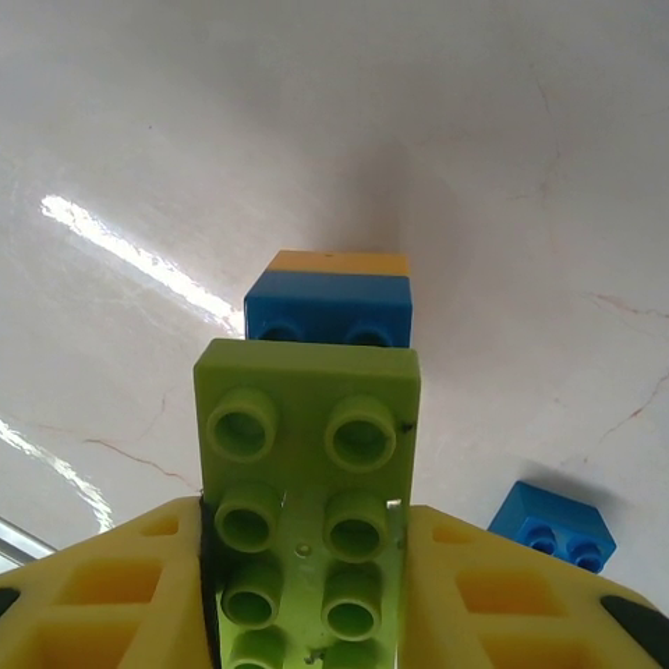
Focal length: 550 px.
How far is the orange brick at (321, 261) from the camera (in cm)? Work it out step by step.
Physical size: about 3.1 cm
Opposite edges: (272, 260), (407, 265)
Size in the image = sqrt((407 - 272)^2 + (265 - 260)^2) = 135 px
Depth = focal length * physical size / size in the image = 550 * 3.1 / 135 = 12.6 cm
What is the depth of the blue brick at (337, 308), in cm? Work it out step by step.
Physical size: about 3.1 cm
Opposite edges: (245, 304), (411, 312)
Size in the image = sqrt((411 - 245)^2 + (312 - 304)^2) = 166 px
Depth = focal length * physical size / size in the image = 550 * 3.1 / 166 = 10.3 cm
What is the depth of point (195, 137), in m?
0.167
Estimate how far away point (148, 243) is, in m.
0.182
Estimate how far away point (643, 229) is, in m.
0.158
